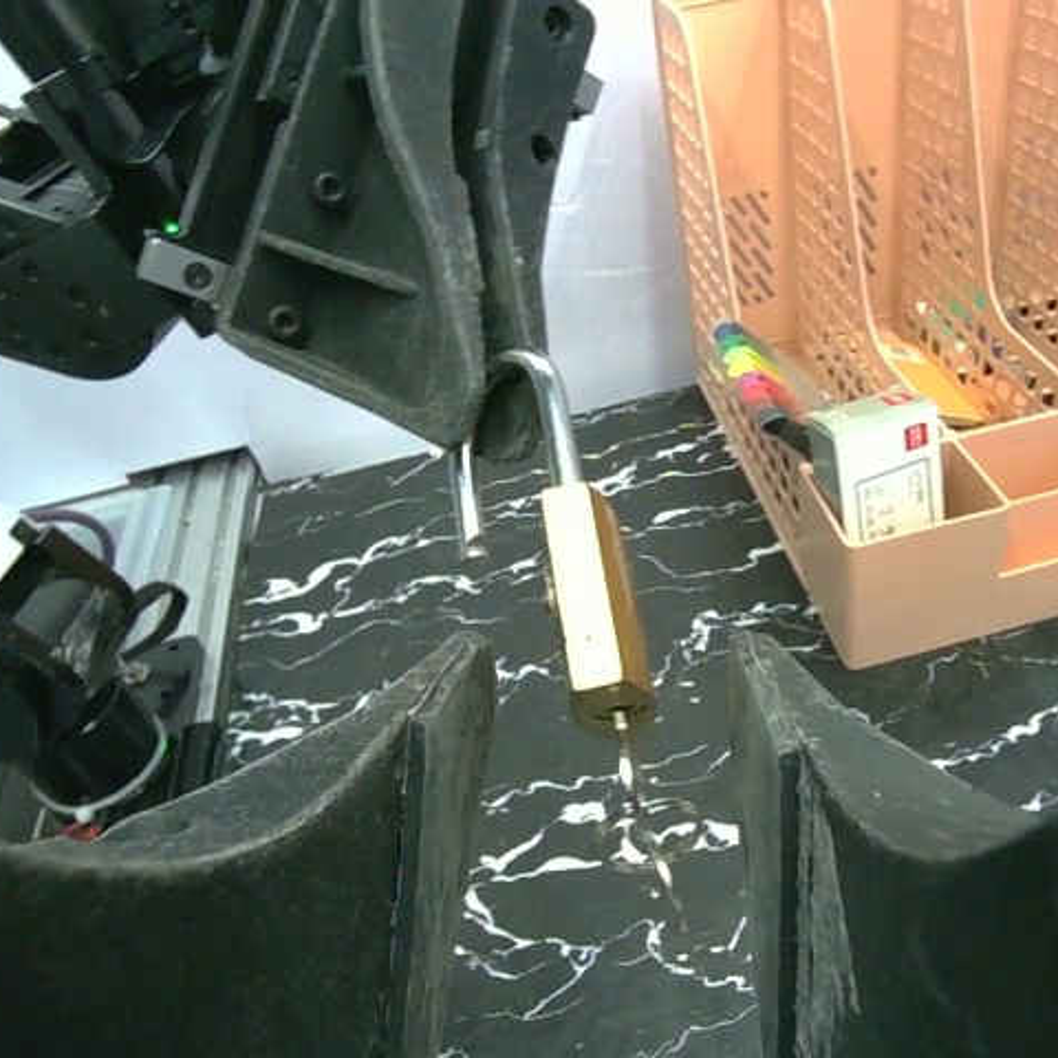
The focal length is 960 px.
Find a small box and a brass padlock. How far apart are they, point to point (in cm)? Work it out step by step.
Small box: pixel (871, 435), depth ≈ 45.2 cm
Brass padlock: pixel (587, 571), depth ≈ 13.6 cm
Offset in the image plane ≈ 12.4 cm
Depth offset = 45.2 - 13.6 = 31.6 cm
Total distance = √(offset in the image plane² + depth offset²) = √(12.4² + 31.6²) = 33.9 cm
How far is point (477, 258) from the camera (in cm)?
17.5
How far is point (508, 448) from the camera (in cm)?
16.6
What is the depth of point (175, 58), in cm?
25.2
